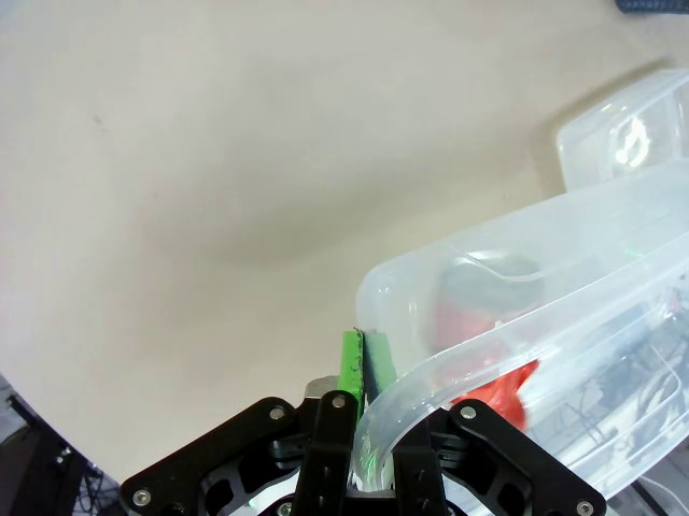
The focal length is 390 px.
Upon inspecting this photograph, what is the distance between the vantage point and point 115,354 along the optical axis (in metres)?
0.37

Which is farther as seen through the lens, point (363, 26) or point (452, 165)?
point (452, 165)

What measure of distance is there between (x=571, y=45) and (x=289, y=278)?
0.41 m

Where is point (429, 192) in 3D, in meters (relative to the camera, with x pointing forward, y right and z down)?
(0.377, 0.084, -0.070)

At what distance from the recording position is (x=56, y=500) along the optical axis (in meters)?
0.94

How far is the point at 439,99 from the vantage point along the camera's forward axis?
0.34 meters

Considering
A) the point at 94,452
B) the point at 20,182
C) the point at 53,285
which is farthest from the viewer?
the point at 94,452

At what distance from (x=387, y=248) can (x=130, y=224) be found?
9.88 inches

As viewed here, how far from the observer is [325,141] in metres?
0.34

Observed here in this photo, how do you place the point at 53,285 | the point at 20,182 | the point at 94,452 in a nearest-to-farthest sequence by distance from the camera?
1. the point at 20,182
2. the point at 53,285
3. the point at 94,452

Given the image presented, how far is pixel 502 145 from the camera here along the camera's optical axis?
37.4cm

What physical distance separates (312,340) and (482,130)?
0.28m

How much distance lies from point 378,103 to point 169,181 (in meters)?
0.20

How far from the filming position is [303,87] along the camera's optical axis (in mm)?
316

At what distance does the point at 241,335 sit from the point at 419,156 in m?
0.25

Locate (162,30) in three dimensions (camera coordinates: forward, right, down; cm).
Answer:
(27.0, -15.8, -20.2)

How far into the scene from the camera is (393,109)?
0.34 meters

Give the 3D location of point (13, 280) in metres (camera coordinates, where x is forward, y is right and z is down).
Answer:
(0.312, -0.357, 0.018)

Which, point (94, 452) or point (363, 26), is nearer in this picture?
point (363, 26)

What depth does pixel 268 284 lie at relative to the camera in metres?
0.38

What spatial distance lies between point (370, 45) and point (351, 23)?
27 mm

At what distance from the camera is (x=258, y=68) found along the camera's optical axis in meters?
0.30
